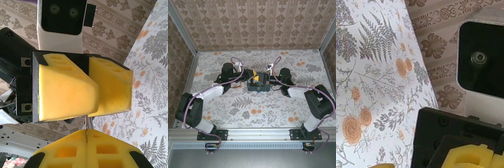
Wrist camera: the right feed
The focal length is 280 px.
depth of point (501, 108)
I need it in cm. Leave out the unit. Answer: 16.8
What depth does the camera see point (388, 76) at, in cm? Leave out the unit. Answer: 52.7
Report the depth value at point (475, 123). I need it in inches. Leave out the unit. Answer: 6.2
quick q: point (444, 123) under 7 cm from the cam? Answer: No
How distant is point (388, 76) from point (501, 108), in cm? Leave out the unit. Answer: 37.6
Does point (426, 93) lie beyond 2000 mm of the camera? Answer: No
